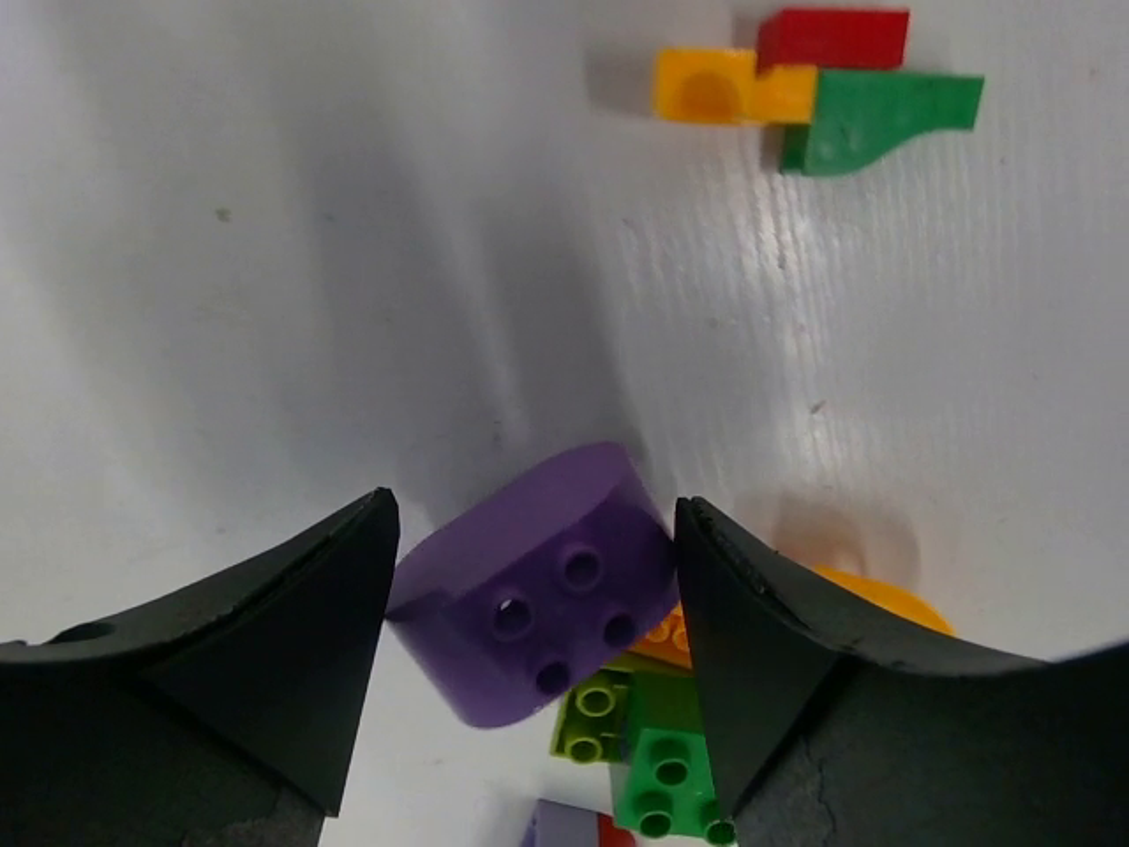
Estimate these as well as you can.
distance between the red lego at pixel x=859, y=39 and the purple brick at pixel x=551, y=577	115 millimetres
